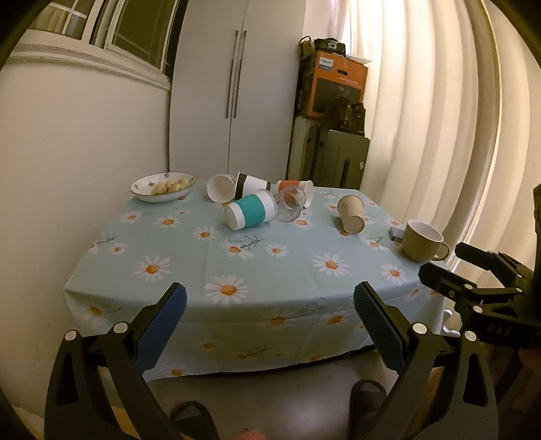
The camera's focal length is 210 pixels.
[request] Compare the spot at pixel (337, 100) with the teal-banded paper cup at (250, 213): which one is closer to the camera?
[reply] teal-banded paper cup at (250, 213)
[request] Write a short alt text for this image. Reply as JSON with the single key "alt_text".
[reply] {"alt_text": "Several cups and a bowl on a table with a daisy-patterned cloth, seen between two black gripper fingers"}
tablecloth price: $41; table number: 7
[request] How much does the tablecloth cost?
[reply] The tablecloth costs $41.
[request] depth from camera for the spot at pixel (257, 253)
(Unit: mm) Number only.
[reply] 369
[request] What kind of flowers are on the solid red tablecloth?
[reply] The tablecloth is pale blue, with white daisies.
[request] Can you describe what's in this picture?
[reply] A black two-fingered gripper faces a table covered with a flowery cloth, with cups and a bowl on top, a tall cabinet behind it and pale curtains on the right.
